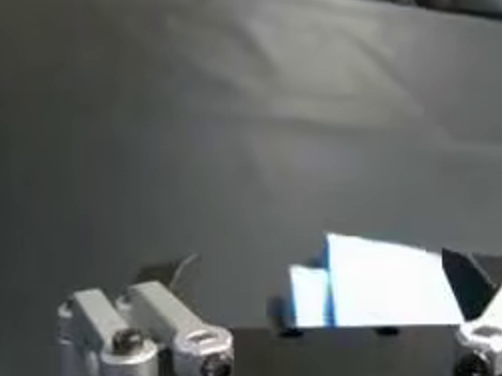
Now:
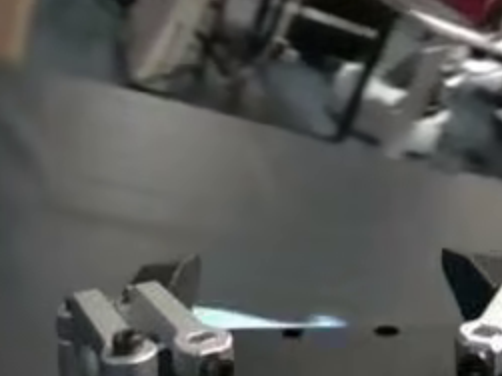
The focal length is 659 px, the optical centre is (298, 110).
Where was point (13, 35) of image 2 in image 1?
out of view
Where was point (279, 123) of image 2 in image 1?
[472, 5]
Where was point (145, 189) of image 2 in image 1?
out of view
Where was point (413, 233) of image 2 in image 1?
out of view
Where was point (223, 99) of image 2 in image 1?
out of view
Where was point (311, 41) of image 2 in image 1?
out of view
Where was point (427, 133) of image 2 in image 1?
out of view
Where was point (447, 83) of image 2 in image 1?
out of view
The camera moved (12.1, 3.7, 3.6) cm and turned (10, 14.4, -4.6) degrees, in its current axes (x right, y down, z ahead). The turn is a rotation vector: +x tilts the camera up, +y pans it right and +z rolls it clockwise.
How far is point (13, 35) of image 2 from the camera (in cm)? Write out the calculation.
Same point in image 1: out of view, so can't triangulate
Depth ≈ 138.1 cm
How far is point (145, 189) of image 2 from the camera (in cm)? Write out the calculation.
Same point in image 1: out of view, so can't triangulate
Depth ≈ 42.4 cm
